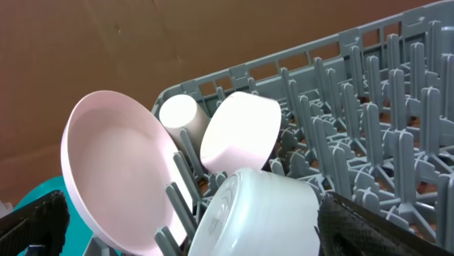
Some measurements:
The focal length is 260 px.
tcp to the pink plate at <119, 170> along the approach axis, how far
(Unit: cm) Tell me briefly.

The pink plate at <119, 170> is 17.2 centimetres ahead.

Need to align with the cup at <258, 222>: what's my horizontal and vertical correction, in cm? Tell me briefly.

4.7 centimetres right and 8.0 centimetres down, roughly.

Let me know the depth of the cup at <258, 222>. (Unit: cm) Tell me briefly.

The depth is 18.7 centimetres.

